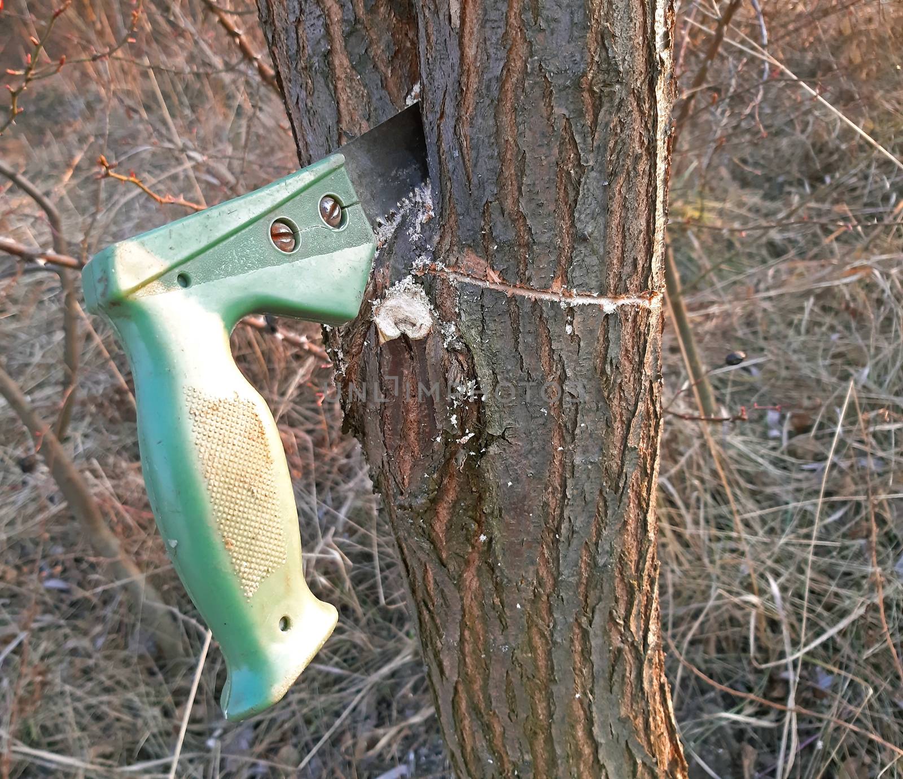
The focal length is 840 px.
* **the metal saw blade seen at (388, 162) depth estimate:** 274 mm.
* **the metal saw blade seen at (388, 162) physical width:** 40 mm.
